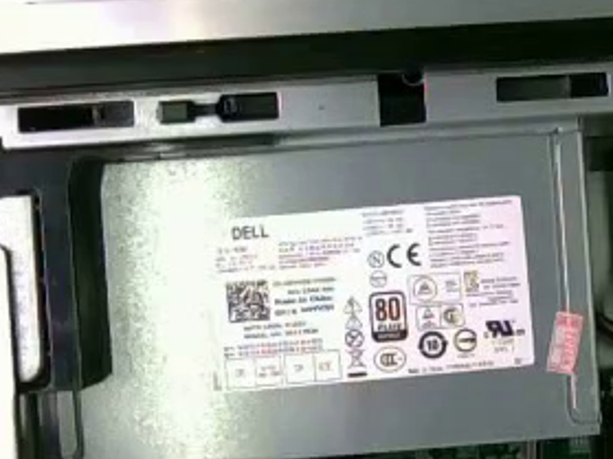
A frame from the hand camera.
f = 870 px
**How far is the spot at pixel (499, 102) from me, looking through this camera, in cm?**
The depth is 20.4 cm.

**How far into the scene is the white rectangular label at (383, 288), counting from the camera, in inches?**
Around 8.5 in.

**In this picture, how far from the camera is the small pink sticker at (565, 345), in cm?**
Close to 20.9 cm.

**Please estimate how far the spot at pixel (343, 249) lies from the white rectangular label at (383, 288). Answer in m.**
They're about 0.014 m apart.

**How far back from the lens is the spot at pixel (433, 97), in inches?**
8.0 in.

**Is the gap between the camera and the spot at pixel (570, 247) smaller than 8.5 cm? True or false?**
False.

